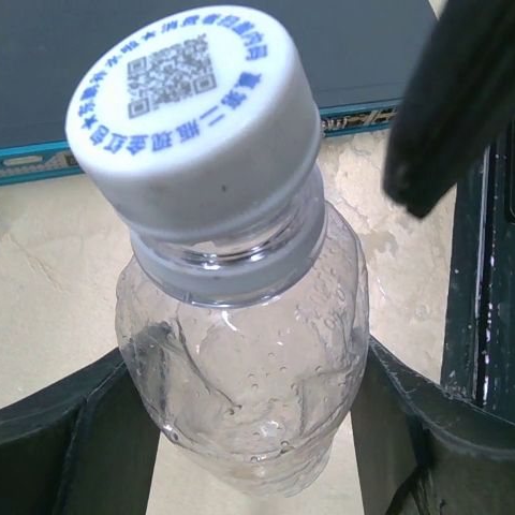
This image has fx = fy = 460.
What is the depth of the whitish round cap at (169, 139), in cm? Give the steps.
Real size ≈ 2.8 cm
Opposite edges: (92, 177), (304, 74)
Apparent size = √((304 − 92)² + (177 − 74)²) = 236 px
Distance from the camera = focal length × real size / apparent size = 460 × 2.8 / 236 = 5.5 cm
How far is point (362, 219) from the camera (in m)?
0.400
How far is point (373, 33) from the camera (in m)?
0.418
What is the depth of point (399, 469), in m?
0.078
